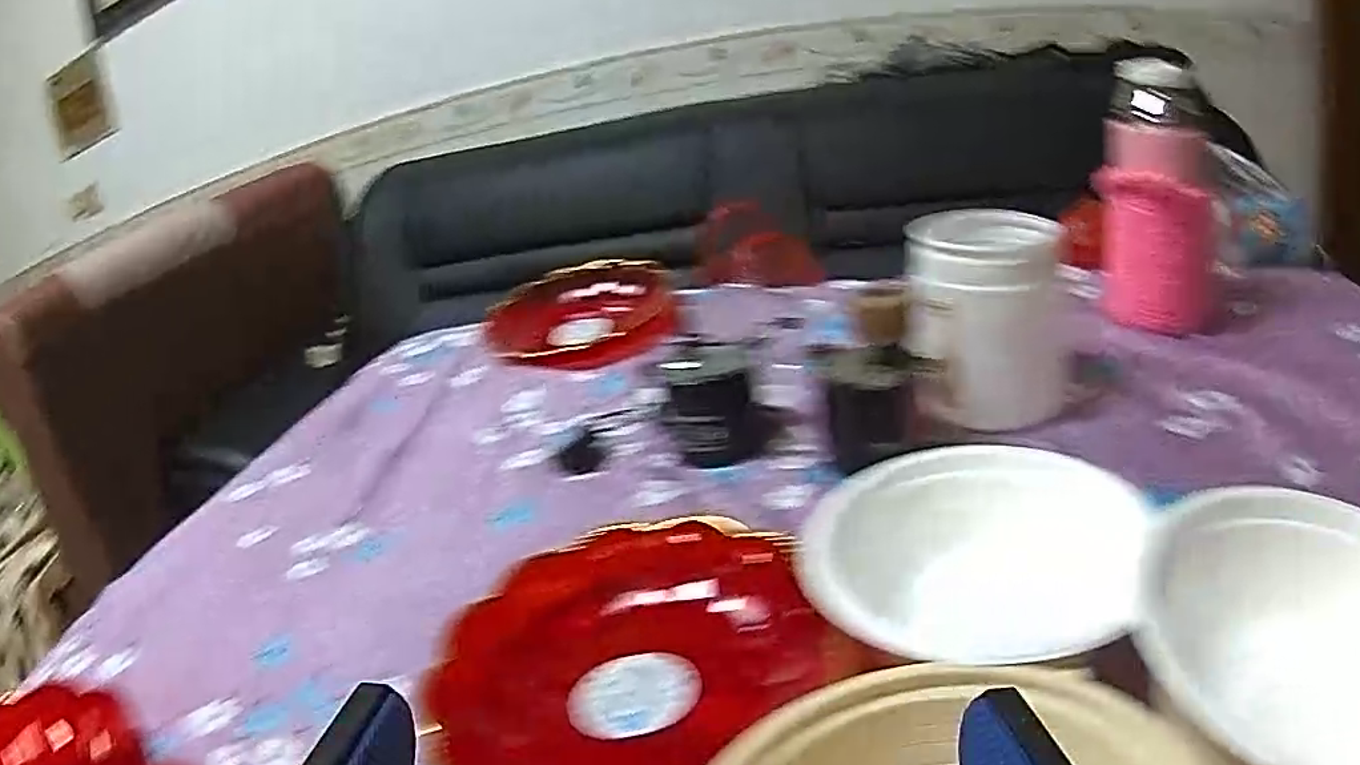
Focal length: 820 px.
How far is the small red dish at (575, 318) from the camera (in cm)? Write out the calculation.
True size: about 16.3 cm
Edge pixels: (485, 342), (674, 295)
Size in the image = sqrt((674 - 485)^2 + (342 - 295)^2) = 195 px
Distance from the camera = focal length * true size / size in the image = 820 * 16.3 / 195 = 68.5 cm
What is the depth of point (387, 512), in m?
0.471
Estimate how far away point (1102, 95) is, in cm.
123.2
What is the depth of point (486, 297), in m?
1.567
